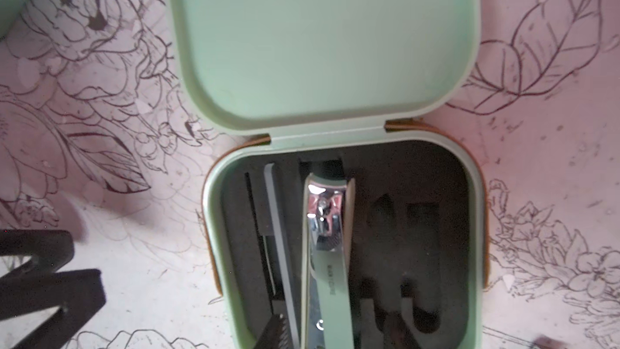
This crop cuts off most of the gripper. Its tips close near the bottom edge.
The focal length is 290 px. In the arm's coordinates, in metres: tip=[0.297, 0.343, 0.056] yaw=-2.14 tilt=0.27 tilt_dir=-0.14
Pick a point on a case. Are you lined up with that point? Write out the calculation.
Case: pixel (325, 7)
Spot straight below the gripper: (343, 288)
Gap right in the image ≈ -0.008 m
Gap up in the image ≈ 0.098 m
Image right, in the arm's axes = (cos(yaw), sin(yaw)) = (cos(-2.14), sin(-2.14)) = (-0.539, -0.842)
Image up, in the arm's axes = (-sin(yaw), cos(yaw)) = (0.842, -0.539)
Move = gap right × image right + gap up × image up = -0.008 × (-0.539, -0.842) + 0.098 × (0.842, -0.539) = (0.087, -0.046) m
Target = tip + move = (0.297, 0.343) + (0.087, -0.046) = (0.384, 0.297) m
Distance to move = √(0.087² + (-0.046)²) = 0.098 m
Lined up (within 0.02 m)? 0.098 ≥ 0.02, so no
